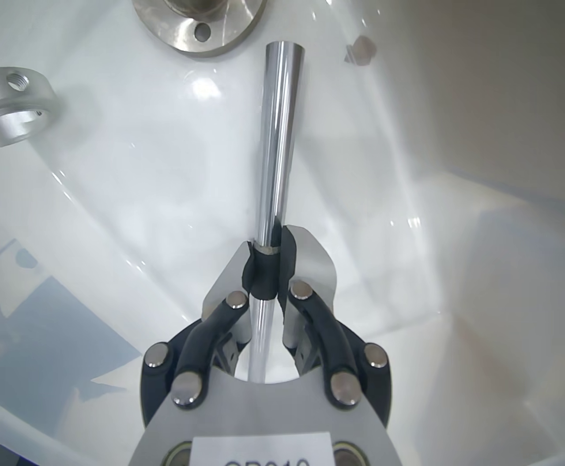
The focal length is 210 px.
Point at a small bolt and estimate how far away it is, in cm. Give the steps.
Location: (359, 49)
Edges: (356, 65), (365, 36)
Size in pixels = √((365 − 356)² + (65 − 36)²) = 30 px
True size ≈ 1.2 cm
Depth = focal length × true size ÷ size in pixels = 210 × 1.2 ÷ 30 = 8.4 cm
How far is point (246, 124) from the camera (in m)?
0.101
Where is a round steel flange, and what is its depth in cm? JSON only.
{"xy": [201, 21], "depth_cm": 7.9}
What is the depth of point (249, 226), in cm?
12.2
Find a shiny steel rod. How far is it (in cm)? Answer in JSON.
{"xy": [276, 144], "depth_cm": 9.5}
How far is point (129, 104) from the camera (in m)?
0.094
